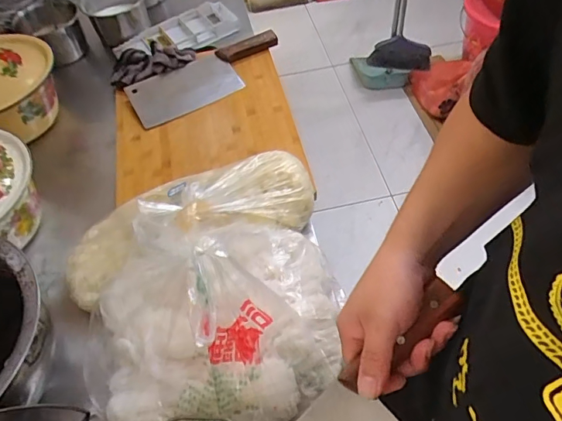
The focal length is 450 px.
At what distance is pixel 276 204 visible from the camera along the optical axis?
605mm

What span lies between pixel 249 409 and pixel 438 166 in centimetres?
30.9

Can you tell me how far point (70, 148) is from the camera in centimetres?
81.4

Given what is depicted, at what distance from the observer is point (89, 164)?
2.588 ft

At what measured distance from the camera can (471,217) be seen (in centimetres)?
40.0

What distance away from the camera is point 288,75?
2.119 metres

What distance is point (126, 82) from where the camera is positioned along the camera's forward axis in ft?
2.640

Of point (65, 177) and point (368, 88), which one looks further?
point (368, 88)

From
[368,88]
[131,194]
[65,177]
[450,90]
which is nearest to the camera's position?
[131,194]

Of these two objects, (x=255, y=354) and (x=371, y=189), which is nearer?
(x=255, y=354)

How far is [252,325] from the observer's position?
0.467 metres

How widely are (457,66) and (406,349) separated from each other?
1.801m

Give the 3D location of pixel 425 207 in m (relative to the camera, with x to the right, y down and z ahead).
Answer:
(0.123, -0.003, 0.387)

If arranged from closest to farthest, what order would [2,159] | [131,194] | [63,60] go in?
1. [2,159]
2. [131,194]
3. [63,60]

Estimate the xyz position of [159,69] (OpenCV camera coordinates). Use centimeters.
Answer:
(-21.5, -24.9, 80.0)

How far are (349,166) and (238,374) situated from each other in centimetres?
140.2

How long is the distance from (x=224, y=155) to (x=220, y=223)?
0.602 feet

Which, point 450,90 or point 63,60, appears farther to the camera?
point 450,90

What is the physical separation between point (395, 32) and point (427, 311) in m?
1.637

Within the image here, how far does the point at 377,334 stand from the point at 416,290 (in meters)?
0.050

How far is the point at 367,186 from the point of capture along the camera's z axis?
5.959 ft

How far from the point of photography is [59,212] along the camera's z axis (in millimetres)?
737

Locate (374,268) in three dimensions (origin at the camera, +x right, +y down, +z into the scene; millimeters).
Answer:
(80, 50, 392)
